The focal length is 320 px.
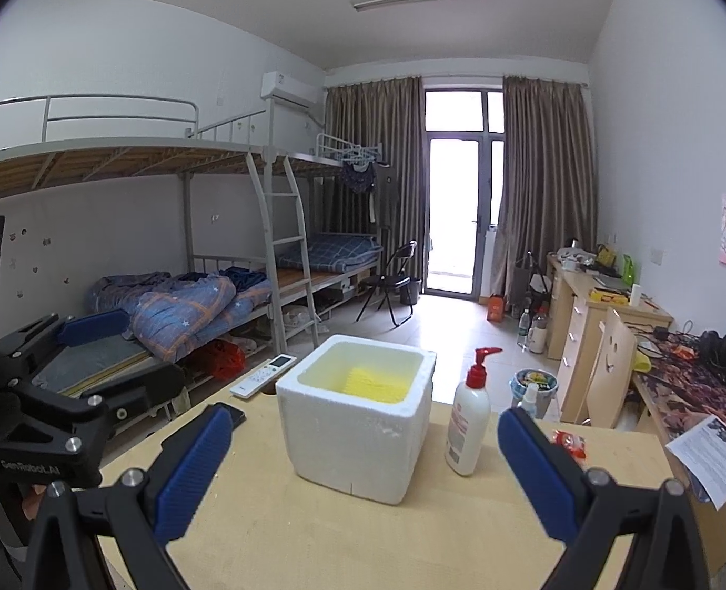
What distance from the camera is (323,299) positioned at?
3.243m

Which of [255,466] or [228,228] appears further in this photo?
[228,228]

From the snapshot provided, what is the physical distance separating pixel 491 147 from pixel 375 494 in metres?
3.801

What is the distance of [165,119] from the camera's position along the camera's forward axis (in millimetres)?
1172

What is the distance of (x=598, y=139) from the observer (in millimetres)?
2441

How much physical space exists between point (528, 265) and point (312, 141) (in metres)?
2.987

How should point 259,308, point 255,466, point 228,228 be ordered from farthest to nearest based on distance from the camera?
point 228,228 → point 259,308 → point 255,466

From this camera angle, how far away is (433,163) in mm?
3607

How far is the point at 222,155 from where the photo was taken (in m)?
1.776

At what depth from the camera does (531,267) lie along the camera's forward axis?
298.5 centimetres

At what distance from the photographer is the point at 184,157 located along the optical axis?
64.71 inches

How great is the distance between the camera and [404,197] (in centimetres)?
366.6

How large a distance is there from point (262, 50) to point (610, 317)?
3.859 metres

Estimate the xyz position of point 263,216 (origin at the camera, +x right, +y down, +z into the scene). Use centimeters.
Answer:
(-58.6, -46.8, 180.8)

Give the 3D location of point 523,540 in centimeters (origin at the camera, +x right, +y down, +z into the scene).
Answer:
(20.5, 30.5, 28.1)

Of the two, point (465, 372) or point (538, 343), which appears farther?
point (538, 343)

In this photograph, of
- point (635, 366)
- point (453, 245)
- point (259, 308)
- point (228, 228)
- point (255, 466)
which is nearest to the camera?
point (255, 466)

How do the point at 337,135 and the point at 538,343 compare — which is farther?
the point at 337,135

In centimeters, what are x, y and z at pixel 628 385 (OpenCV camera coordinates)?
(75.3, 24.1, 65.6)

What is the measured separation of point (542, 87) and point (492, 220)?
1765 mm

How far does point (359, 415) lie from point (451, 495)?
19.8 centimetres

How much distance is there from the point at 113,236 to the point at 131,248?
0.626ft

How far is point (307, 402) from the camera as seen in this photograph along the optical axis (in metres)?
0.356
